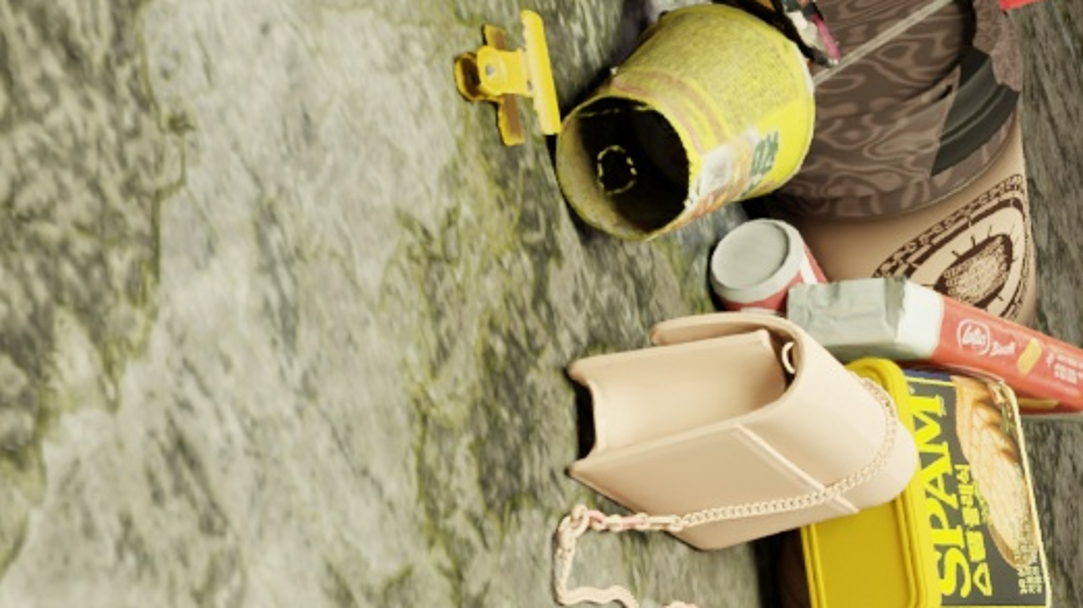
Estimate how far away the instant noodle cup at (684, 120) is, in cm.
87.0
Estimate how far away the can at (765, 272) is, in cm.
102.8
